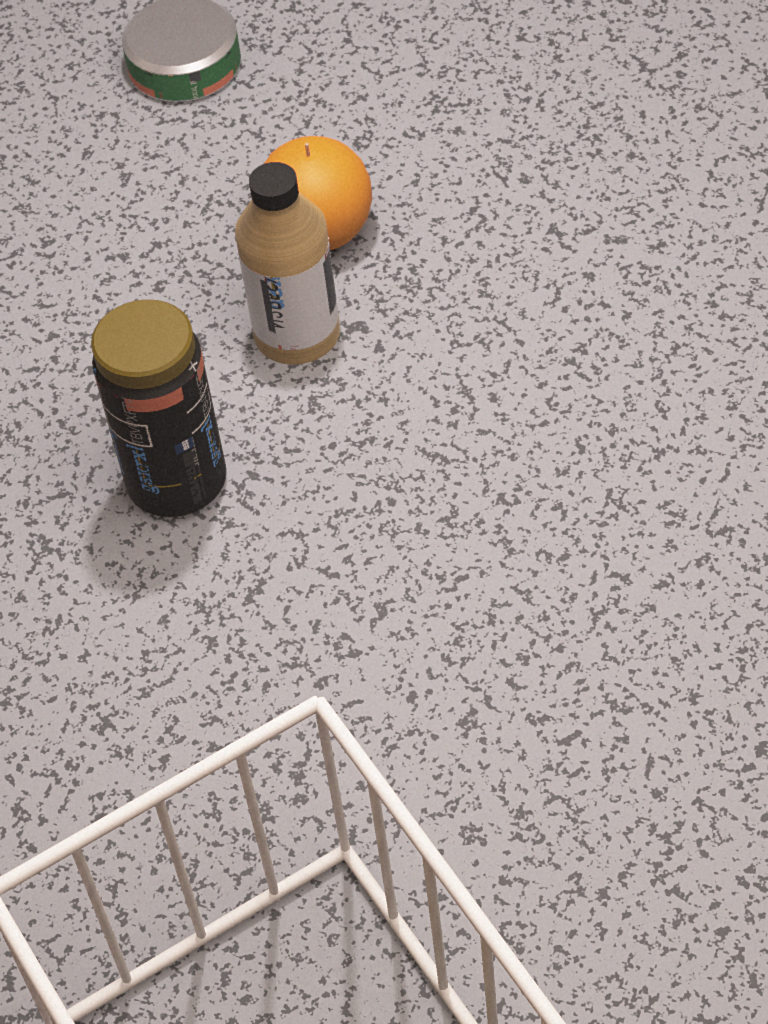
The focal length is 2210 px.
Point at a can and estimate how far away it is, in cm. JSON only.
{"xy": [181, 49], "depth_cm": 161.0}
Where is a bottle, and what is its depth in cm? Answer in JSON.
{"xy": [287, 269], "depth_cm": 139.5}
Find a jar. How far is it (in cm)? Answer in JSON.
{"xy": [158, 407], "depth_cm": 130.7}
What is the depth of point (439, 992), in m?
1.189
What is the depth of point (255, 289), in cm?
142.0
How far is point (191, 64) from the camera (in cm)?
160.0
